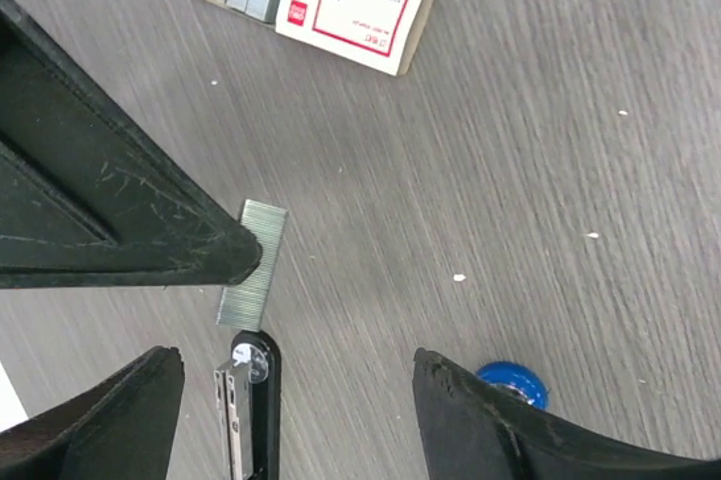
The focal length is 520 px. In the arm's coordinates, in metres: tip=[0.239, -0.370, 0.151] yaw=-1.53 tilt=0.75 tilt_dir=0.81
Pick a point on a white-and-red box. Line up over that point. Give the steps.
White-and-red box: at (363, 19)
Where the gripper would land: (447, 251)
Offset right in the picture ~ -0.041 m
Offset up in the picture ~ 0.103 m
Picture right, in the arm's axes = (cos(yaw), sin(yaw)) = (cos(-1.53), sin(-1.53)) = (0.041, -0.999)
Picture up, in the arm's axes = (-sin(yaw), cos(yaw)) = (0.999, 0.041)
Move = offset right * picture right + offset up * picture up = -0.041 * (0.041, -0.999) + 0.103 * (0.999, 0.041) = (0.101, 0.045) m
Target = tip + move = (0.239, -0.370) + (0.101, 0.045) = (0.340, -0.325) m
Length of the move = sqrt(0.101**2 + 0.045**2) = 0.111 m
Lined up before moving (within 0.02 m)? 0.111 >= 0.02, so no
